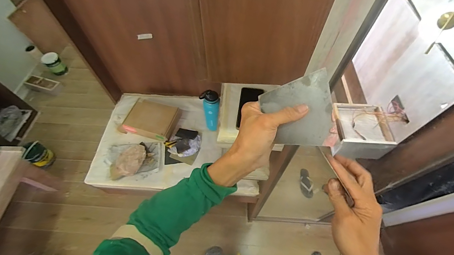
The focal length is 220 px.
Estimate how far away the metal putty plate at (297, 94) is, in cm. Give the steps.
Edges: (259, 102), (332, 103)
Actual span ≈ 10.8 cm
Span in the image = √((332 - 259)² + (103 - 102)²) = 73 px
Distance = focal length × actual span / span in the image = 220 × 10.8 / 73 = 32.5 cm
